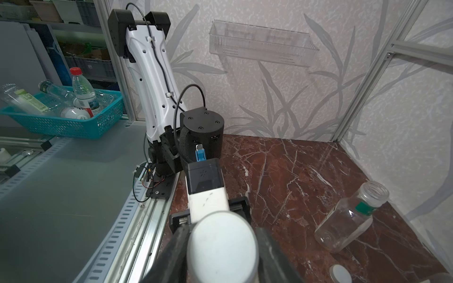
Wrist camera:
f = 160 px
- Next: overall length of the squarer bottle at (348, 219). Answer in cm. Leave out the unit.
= 19.8
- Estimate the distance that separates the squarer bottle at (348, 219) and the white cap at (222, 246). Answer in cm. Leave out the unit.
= 38.7
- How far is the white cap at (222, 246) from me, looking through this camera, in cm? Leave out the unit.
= 8.1
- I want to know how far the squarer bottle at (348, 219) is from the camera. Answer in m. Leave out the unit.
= 0.338
